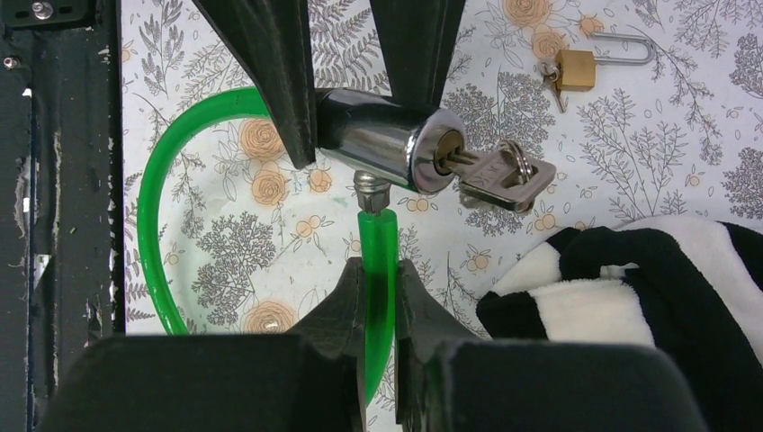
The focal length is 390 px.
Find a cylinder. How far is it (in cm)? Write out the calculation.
Pixel: (382, 135)
Edge pixels: (378, 175), (394, 101)
Span in pixels = sqrt((394 - 378)**2 + (175 - 101)**2) = 76 px
Physical span ~ 1.9 cm
Distance = focal length * physical span / span in pixels = 390 * 1.9 / 76 = 9.8 cm
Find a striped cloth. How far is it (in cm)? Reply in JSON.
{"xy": [652, 283], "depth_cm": 23.0}
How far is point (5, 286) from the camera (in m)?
0.288
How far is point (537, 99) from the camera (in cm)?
30.5
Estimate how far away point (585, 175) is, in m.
0.297
